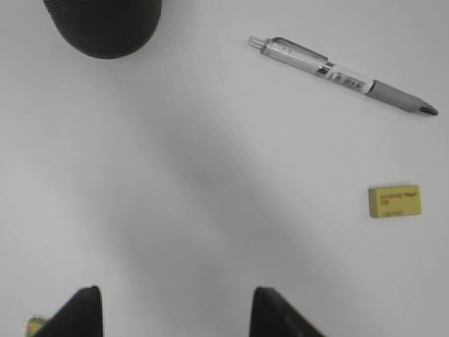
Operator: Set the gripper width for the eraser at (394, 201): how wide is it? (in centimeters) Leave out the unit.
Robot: 2.1
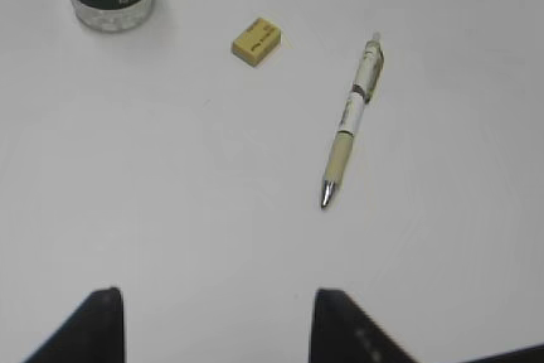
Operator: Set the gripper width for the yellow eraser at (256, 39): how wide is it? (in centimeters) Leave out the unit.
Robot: 2.3
